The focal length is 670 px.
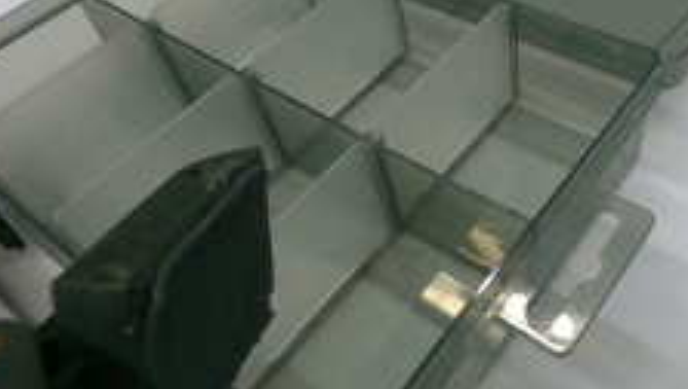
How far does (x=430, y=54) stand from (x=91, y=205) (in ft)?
0.400

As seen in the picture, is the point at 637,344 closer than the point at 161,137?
Yes

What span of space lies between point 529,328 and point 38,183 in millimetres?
158

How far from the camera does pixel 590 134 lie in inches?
8.03

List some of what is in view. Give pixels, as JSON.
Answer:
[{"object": "box", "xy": [322, 158]}]

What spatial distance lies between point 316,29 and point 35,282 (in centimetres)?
11.4

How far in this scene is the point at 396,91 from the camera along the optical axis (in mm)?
238

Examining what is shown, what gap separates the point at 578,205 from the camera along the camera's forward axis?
5.84 inches

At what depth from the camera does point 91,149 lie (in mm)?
229

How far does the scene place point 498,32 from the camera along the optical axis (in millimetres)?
194

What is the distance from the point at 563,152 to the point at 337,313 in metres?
0.084

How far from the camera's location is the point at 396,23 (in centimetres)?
23.5

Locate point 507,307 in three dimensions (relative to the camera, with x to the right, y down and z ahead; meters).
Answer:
(0.035, 0.024, 0.140)

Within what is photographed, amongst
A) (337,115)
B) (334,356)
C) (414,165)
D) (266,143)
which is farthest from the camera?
(337,115)

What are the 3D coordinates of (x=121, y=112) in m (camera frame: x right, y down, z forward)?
(-0.070, -0.027, 0.231)

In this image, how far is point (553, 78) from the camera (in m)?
0.202

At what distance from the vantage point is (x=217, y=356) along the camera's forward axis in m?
0.083
